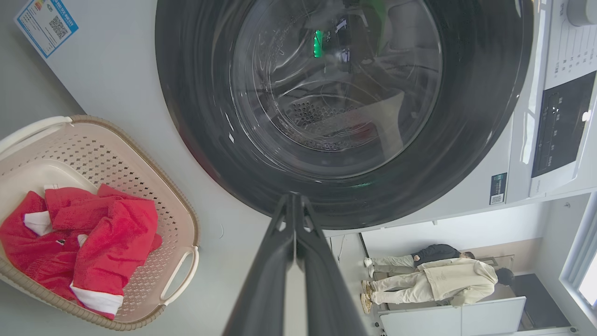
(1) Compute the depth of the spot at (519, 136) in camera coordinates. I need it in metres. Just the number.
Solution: 0.317
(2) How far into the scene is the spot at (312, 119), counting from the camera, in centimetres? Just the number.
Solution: 38.0
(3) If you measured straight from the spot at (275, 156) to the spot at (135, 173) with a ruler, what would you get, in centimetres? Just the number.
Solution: 23.8
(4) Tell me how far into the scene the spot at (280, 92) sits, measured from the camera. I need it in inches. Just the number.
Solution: 14.4
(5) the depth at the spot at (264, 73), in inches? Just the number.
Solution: 13.8
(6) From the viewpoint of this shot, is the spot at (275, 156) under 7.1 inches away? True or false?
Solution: False
